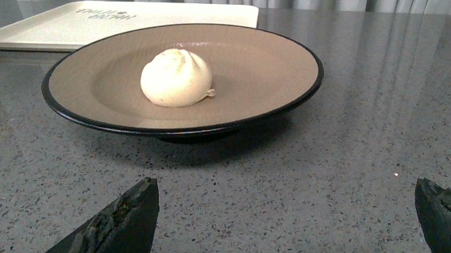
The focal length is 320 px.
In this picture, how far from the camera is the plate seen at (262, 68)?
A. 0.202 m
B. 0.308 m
B
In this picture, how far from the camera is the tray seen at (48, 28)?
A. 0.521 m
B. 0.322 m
A
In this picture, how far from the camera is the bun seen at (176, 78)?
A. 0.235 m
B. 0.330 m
A
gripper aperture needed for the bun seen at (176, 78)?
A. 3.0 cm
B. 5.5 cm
B
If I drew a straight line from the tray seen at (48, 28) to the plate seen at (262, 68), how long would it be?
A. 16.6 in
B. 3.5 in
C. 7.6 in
A
